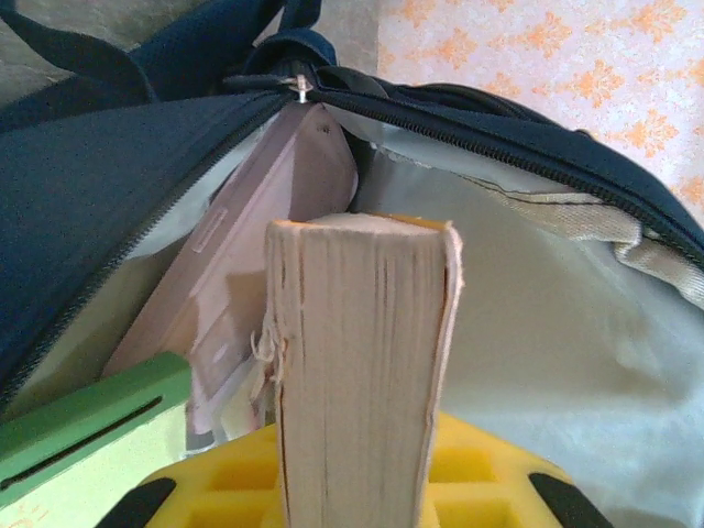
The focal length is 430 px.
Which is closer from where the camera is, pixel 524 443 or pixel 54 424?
pixel 54 424

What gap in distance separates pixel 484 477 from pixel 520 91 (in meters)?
0.638

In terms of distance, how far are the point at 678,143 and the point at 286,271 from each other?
0.647m

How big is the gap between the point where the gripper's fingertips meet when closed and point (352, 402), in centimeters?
4.5

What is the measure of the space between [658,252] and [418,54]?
0.629m

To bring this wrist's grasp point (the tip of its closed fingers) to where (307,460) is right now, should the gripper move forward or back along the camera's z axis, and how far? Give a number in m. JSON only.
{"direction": "back", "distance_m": 0.040}

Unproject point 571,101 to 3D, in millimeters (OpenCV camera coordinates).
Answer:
(300, -218, 572)

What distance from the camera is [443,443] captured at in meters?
0.072

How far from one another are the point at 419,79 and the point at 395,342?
68.2cm

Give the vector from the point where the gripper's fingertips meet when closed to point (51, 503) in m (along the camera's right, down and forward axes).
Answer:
(-0.087, 0.035, 0.031)

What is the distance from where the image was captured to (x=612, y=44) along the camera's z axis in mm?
549

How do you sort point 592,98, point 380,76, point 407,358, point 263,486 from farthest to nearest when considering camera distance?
point 380,76 > point 592,98 > point 263,486 > point 407,358

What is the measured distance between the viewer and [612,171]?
0.118 m

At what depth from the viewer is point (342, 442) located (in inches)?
2.09

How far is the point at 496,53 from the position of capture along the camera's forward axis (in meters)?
0.609

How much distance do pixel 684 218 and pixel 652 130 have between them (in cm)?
53.9

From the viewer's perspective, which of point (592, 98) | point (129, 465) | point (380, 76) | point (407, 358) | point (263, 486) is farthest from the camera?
point (380, 76)

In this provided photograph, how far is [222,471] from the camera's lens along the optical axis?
0.069 metres

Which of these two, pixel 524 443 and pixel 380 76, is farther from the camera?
pixel 380 76

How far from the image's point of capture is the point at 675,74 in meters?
0.523

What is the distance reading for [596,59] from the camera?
0.557 meters

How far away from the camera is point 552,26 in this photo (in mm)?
577

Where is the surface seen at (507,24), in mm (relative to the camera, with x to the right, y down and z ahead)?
(226, -337, 601)

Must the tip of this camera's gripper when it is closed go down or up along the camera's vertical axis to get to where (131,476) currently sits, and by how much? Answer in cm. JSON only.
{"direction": "down", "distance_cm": 4.0}

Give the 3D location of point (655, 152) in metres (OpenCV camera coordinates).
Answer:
(0.385, -0.141, 0.535)

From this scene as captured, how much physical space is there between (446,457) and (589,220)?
0.084 metres

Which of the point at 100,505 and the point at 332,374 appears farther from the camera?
the point at 100,505
